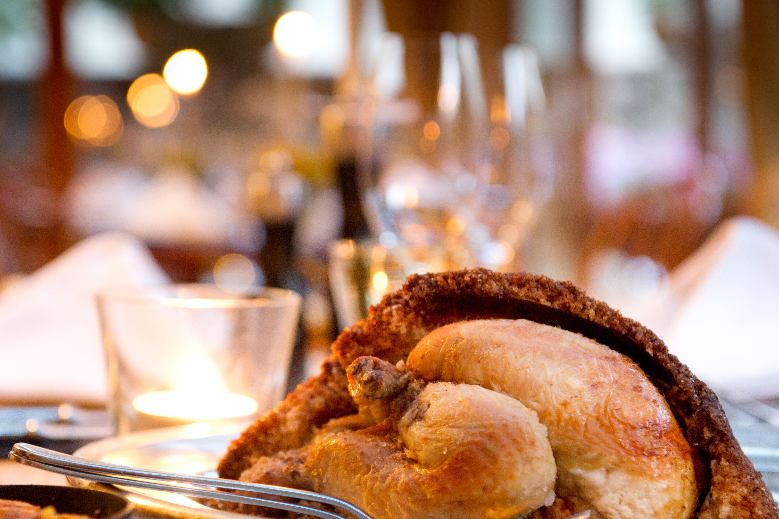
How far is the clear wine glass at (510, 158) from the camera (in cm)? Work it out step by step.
Edge pixels: (534, 51), (491, 269)
Actual size ≈ 36.9 cm
Size in pixels = √((534 − 491)² + (269 − 51)²) = 222 px
Focal length ≈ 910 px
Depth = focal length × actual size ÷ size in pixels = 910 × 36.9 ÷ 222 = 151.3 cm
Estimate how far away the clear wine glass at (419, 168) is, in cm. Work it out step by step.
Edge pixels: (445, 33), (424, 271)
Actual size ≈ 36.0 cm
Size in pixels = √((445 − 424)² + (271 − 33)²) = 239 px
Depth = focal length × actual size ÷ size in pixels = 910 × 36.0 ÷ 239 = 137.1 cm
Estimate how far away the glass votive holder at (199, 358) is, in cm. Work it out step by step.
Edge pixels: (104, 355), (291, 355)
Actual size ≈ 17.6 cm
Size in pixels = 291 − 104 = 187 px
Depth = focal length × actual size ÷ size in pixels = 910 × 17.6 ÷ 187 = 85.6 cm
